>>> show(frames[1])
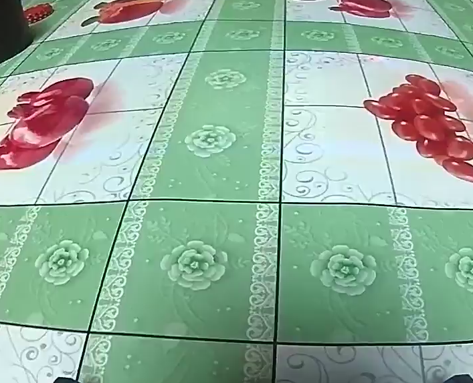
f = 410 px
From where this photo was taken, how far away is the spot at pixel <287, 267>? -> 13.6 cm
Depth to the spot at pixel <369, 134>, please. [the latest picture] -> 18.6 cm
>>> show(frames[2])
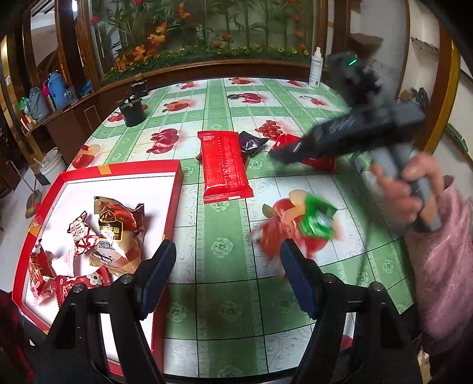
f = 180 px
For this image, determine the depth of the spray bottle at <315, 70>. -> 50.9 cm
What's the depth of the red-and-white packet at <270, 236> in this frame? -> 19.3 cm
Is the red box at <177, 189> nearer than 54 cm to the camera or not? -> yes
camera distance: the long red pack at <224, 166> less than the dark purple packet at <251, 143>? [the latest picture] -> yes
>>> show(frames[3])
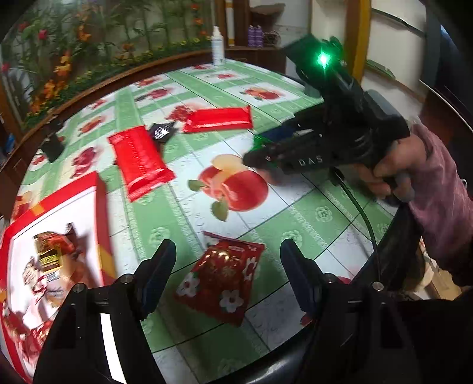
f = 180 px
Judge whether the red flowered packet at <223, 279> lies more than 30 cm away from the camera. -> no
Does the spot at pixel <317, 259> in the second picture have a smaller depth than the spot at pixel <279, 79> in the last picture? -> yes
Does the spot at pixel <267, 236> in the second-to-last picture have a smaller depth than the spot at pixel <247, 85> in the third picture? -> yes
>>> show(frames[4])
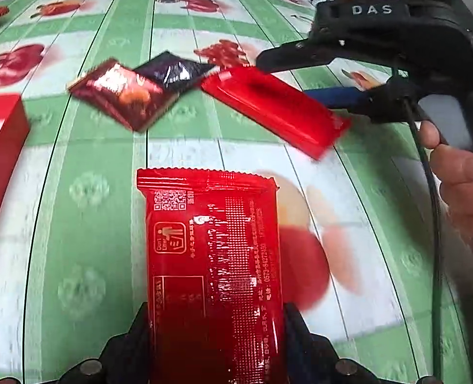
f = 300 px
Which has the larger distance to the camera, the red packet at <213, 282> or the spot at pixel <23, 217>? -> the spot at pixel <23, 217>
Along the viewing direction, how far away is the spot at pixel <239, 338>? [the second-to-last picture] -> 10.5 cm
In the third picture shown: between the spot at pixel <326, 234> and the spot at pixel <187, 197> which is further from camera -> the spot at pixel <187, 197>
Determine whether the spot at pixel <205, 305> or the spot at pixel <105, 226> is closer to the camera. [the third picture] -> the spot at pixel <205, 305>
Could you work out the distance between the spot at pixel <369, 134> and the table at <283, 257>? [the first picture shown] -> 8.3 cm
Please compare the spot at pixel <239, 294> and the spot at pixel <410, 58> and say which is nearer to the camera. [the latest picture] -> the spot at pixel <239, 294>
